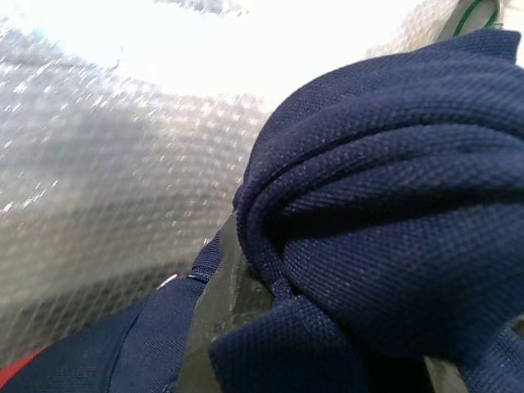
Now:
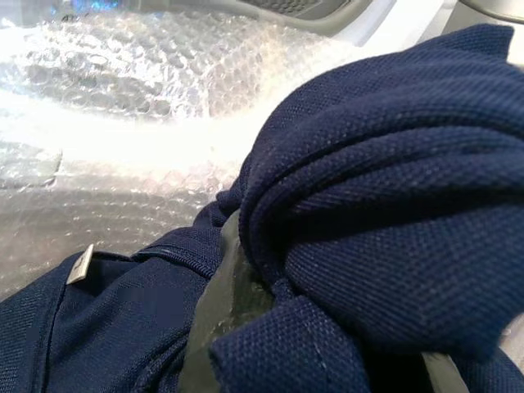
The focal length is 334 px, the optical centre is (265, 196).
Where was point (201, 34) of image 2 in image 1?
out of view
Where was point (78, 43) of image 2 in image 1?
out of view
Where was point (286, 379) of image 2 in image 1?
on the gripper
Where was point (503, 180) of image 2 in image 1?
on the gripper
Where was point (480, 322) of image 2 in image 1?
on the gripper
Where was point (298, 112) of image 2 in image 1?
on the gripper
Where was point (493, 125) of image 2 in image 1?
on the gripper
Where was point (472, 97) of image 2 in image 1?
on the gripper
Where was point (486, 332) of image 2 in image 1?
on the gripper
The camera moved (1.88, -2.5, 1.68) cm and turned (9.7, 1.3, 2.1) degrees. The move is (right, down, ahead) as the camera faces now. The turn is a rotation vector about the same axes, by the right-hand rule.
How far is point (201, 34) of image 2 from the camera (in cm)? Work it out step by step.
Same point in image 1: out of view, so can't triangulate
Estimated depth: about 17.6 cm
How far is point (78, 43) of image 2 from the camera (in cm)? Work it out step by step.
Same point in image 1: out of view, so can't triangulate
Estimated depth: about 14.4 cm
